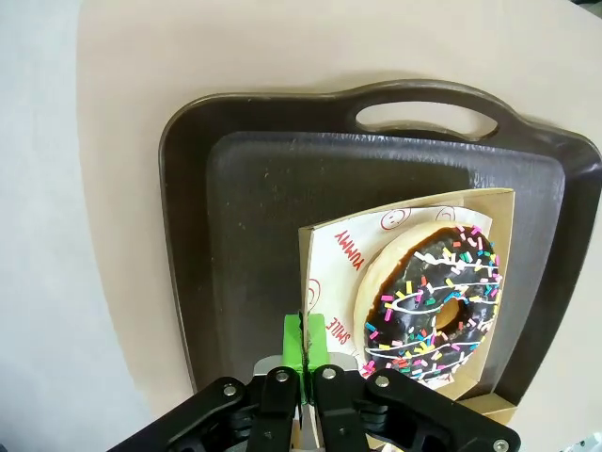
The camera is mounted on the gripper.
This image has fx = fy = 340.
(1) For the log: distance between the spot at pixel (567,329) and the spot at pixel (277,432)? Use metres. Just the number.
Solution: 0.320
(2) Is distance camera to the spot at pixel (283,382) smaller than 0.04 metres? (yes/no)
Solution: No
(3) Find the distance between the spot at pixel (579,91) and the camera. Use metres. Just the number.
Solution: 0.173
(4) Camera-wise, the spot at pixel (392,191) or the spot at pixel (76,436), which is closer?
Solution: spot at pixel (392,191)
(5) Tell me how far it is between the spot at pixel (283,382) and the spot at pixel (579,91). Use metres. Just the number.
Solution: 0.268
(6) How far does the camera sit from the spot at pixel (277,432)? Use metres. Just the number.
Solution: 0.077
